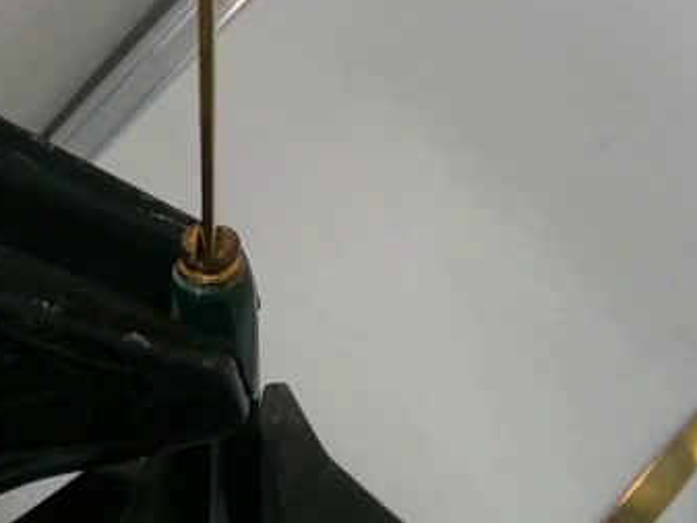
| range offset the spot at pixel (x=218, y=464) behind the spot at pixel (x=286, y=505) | 0.03 metres |
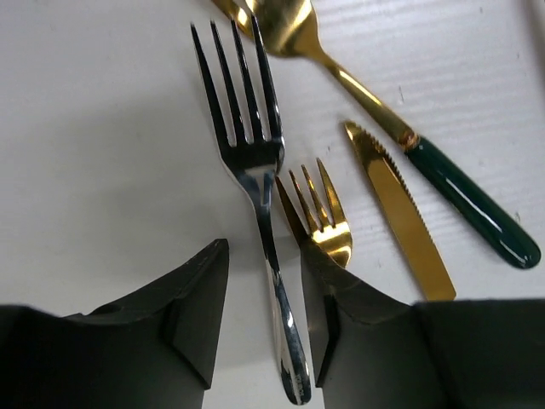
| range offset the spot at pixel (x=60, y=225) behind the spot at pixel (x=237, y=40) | 0.03 metres |
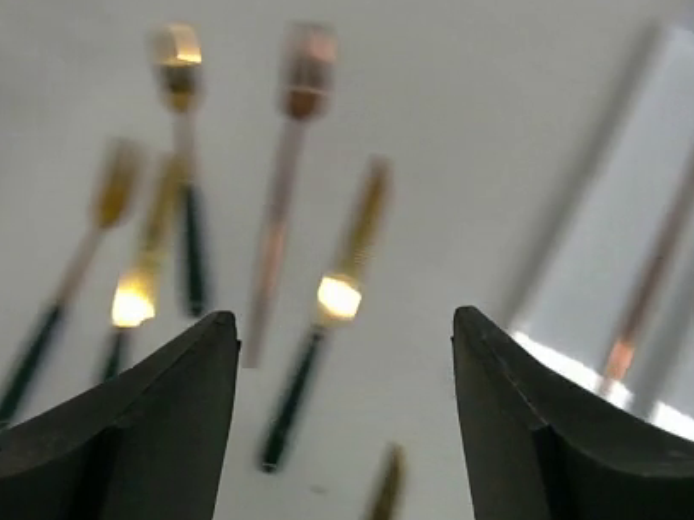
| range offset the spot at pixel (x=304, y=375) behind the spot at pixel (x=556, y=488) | 0.32 metres |
